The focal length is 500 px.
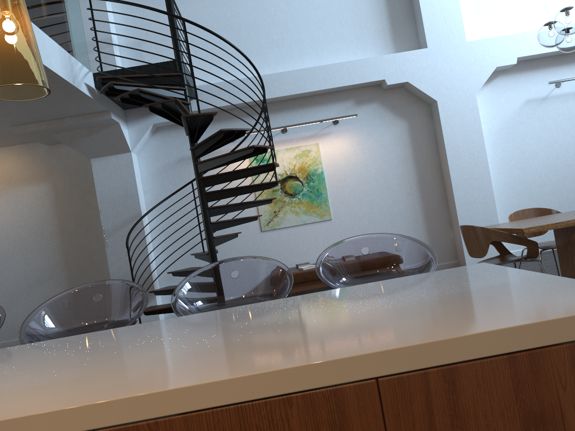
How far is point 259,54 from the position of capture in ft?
25.2

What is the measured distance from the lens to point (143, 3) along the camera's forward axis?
7649 millimetres

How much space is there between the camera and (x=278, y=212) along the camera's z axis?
7644 mm

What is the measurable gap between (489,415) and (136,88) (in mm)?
5466

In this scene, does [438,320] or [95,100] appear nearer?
[438,320]

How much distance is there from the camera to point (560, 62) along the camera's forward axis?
783cm

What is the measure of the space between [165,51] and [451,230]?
521cm

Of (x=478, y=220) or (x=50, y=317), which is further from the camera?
(x=478, y=220)

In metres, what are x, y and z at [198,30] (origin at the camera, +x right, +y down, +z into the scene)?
(-1.37, -2.86, 7.67)

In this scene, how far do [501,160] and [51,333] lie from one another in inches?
284

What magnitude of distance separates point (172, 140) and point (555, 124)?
19.6 ft

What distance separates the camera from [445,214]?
25.3ft

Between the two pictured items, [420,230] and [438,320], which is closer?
[438,320]

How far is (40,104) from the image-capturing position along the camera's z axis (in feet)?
19.2

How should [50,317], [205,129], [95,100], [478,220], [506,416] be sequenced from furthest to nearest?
[478,220]
[95,100]
[205,129]
[50,317]
[506,416]

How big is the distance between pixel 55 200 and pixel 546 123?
25.2ft

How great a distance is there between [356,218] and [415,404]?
6.77m

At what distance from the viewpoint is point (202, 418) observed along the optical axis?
0.97 meters

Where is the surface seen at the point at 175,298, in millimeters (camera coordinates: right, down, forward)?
(-477, 355, 2121)

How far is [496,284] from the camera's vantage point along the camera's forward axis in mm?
1428

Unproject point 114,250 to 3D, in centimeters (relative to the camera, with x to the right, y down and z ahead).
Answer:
(-252, 51, 727)

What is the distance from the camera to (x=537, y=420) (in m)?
0.99

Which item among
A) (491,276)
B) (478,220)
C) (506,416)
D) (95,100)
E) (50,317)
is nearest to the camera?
(506,416)
